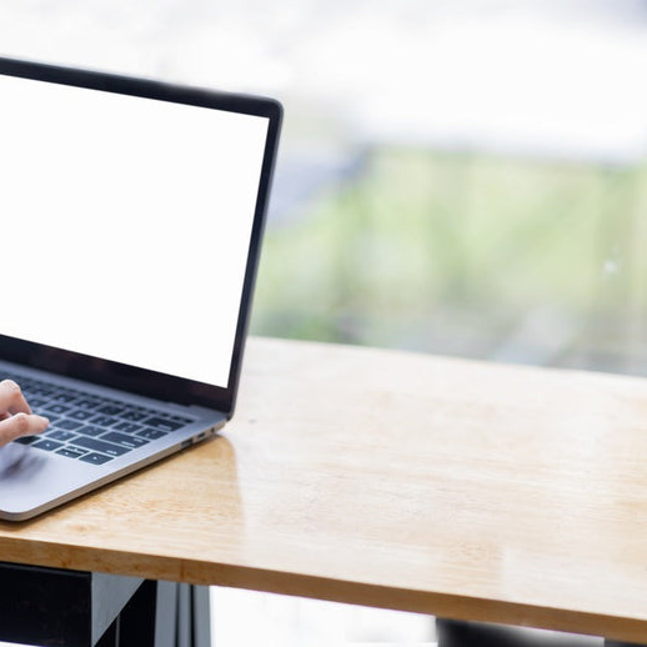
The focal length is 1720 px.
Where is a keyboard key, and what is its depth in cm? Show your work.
Location: (100, 446)
Opposite edges: (73, 440), (129, 451)
Size in the image = sqrt((129 - 73)^2 + (451 - 440)^2) = 57 px
Physical size: about 3.4 cm
Depth = focal length * physical size / size in the image = 1720 * 3.4 / 57 = 102.6 cm
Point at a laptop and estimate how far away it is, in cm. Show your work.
Location: (76, 266)
Opposite edges: (1, 517), (133, 79)
Size in the image = sqrt((133 - 1)^2 + (517 - 79)^2) = 457 px
Physical size: about 28.9 cm
Depth = focal length * physical size / size in the image = 1720 * 28.9 / 457 = 108.8 cm
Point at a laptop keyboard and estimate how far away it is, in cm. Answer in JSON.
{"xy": [48, 400], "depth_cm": 107.3}
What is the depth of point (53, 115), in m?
1.106
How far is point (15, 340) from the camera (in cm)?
112.3
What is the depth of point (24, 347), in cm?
112.0
